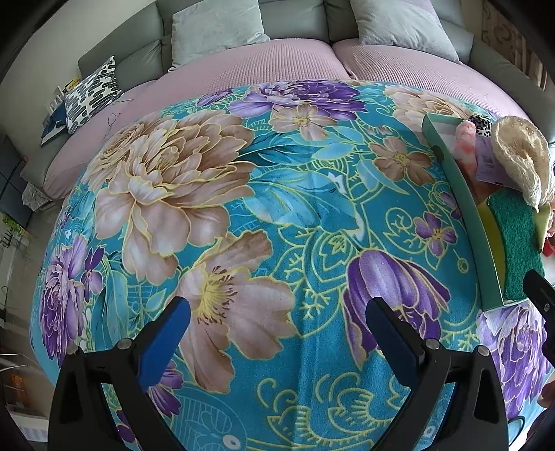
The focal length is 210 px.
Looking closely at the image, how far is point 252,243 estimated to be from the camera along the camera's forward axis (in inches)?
6.88

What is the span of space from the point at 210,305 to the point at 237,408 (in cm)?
8.4

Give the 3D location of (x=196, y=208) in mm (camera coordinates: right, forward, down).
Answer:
(-80, 202, -31)

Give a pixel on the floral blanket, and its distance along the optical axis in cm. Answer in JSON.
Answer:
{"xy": [242, 207], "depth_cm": 19.1}

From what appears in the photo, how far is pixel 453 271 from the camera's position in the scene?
13.1 cm

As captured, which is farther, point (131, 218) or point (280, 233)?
point (131, 218)

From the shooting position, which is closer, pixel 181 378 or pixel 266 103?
pixel 181 378

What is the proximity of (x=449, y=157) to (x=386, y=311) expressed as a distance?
178mm

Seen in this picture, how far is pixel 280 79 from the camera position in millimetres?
331

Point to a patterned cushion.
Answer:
(90, 93)

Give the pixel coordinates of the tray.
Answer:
(461, 194)

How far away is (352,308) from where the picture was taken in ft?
0.460

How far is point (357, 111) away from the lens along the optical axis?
0.764 ft

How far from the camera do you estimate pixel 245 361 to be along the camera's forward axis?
0.436 feet

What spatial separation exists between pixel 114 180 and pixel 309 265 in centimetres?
31.4

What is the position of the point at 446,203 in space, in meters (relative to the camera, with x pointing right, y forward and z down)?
(0.165, 0.156, -0.035)

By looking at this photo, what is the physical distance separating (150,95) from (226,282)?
654 millimetres

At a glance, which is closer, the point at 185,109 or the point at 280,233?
the point at 280,233

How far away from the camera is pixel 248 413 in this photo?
4.47 inches

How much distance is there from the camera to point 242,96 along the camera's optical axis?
29.6cm
